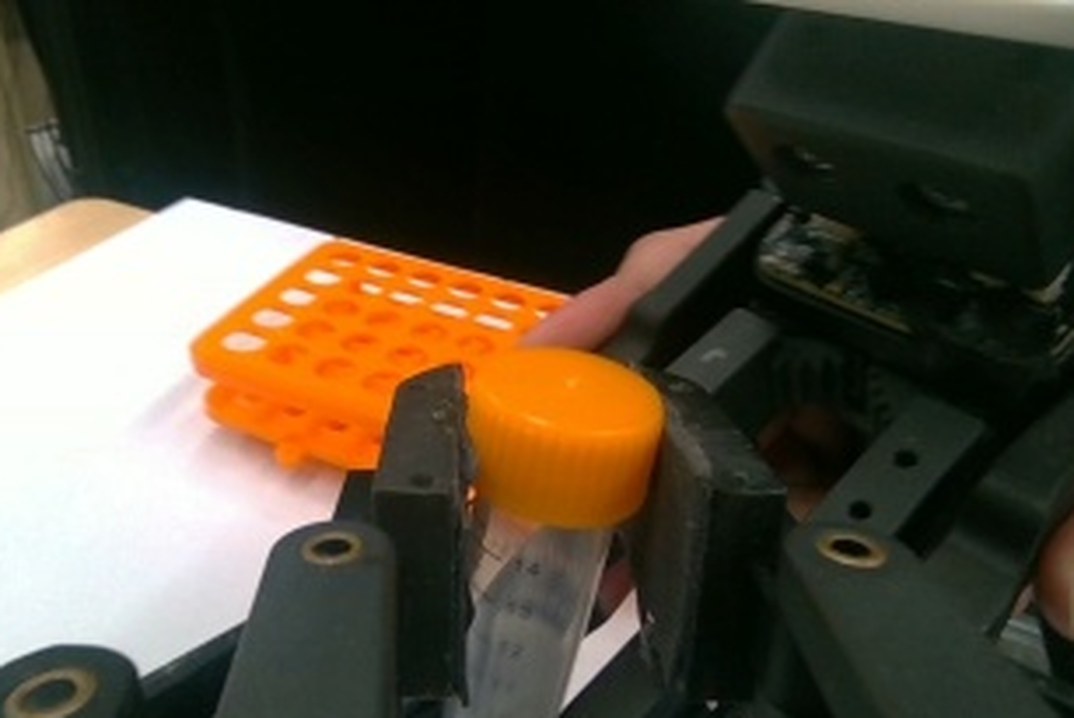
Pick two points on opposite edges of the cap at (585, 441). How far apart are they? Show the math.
Real size ~ 2.3 cm
Opposite edges: (471, 425), (654, 451)
Apparent size = sqrt((654 - 471)**2 + (451 - 425)**2) = 185 px
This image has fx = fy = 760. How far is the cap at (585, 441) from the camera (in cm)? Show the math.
Distance from the camera = focal length * real size / apparent size = 760 * 2.3 / 185 = 9.4 cm
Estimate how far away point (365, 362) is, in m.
0.320
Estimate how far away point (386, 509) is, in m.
0.079
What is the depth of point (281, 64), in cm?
117.8
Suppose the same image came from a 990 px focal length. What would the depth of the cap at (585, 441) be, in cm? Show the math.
Distance from the camera = focal length * real size / apparent size = 990 * 2.3 / 185 = 12.3 cm
